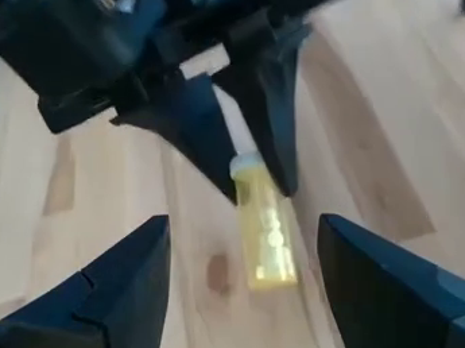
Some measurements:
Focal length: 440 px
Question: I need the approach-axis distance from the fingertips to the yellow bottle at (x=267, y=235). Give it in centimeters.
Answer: I'd say 11.3 centimeters.

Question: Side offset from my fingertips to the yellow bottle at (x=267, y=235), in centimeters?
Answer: 2.1 centimeters to the right, roughly.

